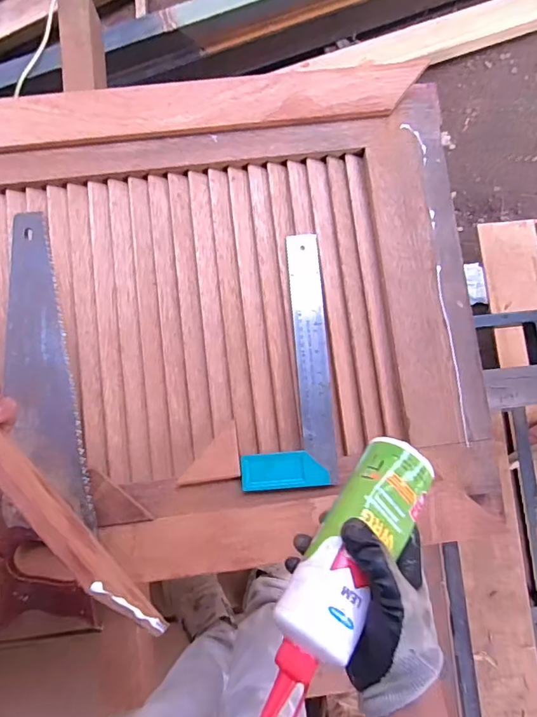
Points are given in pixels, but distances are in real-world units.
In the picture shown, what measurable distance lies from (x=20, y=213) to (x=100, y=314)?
0.16 meters

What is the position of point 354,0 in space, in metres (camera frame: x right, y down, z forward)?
(0.287, -1.191, 1.582)

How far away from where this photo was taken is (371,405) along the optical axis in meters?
0.57

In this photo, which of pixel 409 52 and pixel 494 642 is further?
pixel 409 52

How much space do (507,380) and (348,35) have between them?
1.35 metres

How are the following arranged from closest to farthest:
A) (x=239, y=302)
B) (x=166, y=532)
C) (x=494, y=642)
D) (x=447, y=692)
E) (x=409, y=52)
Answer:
(x=166, y=532), (x=239, y=302), (x=447, y=692), (x=494, y=642), (x=409, y=52)

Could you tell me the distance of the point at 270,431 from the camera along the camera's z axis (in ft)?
1.86

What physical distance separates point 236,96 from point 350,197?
18.8 cm

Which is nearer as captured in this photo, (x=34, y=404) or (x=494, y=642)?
(x=34, y=404)

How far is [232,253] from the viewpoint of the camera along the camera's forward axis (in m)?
0.59

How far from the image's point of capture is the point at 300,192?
600 millimetres

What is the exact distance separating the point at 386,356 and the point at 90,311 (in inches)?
14.43

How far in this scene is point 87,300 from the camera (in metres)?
0.58

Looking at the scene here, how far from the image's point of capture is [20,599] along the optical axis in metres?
0.49

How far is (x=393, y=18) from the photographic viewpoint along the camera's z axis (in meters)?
1.63

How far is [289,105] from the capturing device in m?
0.59

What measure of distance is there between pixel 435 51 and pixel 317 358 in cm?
161.0

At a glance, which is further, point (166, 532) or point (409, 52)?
point (409, 52)

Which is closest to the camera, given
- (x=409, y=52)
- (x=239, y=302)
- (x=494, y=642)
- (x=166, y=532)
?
(x=166, y=532)

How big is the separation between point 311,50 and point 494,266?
3.278ft

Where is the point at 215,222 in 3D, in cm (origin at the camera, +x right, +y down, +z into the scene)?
(-6.7, -17.0, 59.6)

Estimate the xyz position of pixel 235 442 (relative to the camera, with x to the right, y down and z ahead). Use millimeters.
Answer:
(-38, 97, 553)

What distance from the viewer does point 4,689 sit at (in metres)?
0.97
